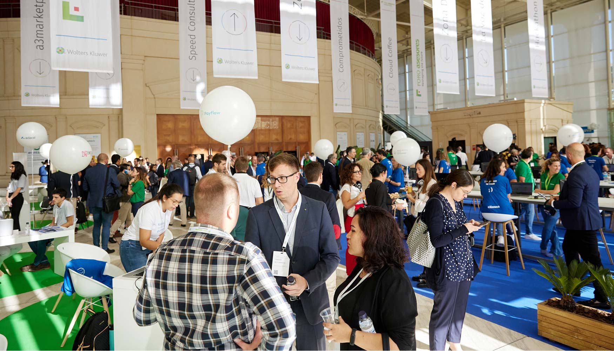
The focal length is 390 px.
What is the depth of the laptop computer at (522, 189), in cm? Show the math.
Edge pixels: (511, 188), (533, 189)
Real size ≈ 36.7 cm
Size in the image = √((533 - 511)² + (189 - 188)²) = 22 px
Distance from the camera = focal length × real size / size in the image = 390 × 36.7 / 22 = 650.6 cm
